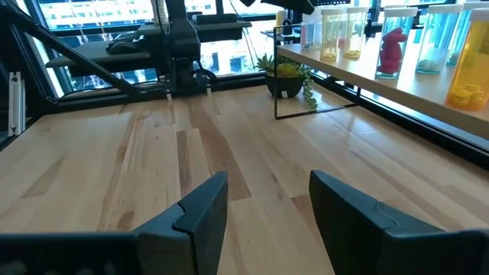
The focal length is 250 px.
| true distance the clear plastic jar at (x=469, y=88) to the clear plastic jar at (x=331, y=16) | 190 mm |
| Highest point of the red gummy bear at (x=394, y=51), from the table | 177 mm |
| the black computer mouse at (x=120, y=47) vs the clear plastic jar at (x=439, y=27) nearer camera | the clear plastic jar |
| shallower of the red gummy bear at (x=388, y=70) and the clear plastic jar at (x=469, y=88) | the clear plastic jar |
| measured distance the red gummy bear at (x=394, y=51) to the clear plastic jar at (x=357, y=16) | 113 mm |
